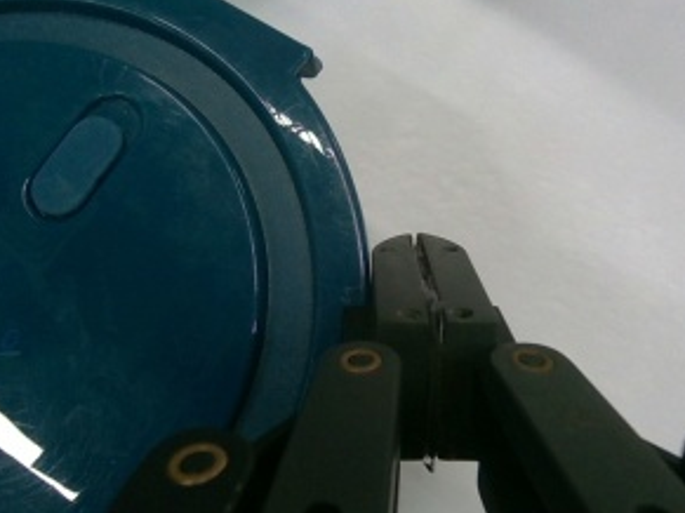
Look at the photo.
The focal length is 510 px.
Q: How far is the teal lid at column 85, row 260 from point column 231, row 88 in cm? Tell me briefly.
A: About 5.0 centimeters, straight-line.
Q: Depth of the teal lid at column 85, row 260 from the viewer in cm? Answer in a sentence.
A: The camera is 11.4 centimeters from the teal lid at column 85, row 260.
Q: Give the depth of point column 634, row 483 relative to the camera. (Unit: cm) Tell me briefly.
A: Maybe 4.8 centimeters.
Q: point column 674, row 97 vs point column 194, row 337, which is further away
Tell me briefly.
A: Point column 674, row 97, by depth.
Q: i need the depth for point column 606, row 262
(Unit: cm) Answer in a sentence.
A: The depth is 16.2 centimeters.
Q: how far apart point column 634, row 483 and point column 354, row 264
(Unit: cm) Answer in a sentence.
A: That's roughly 7.0 centimeters.
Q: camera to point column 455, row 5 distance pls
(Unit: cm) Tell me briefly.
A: Estimated at 18.1 centimeters.
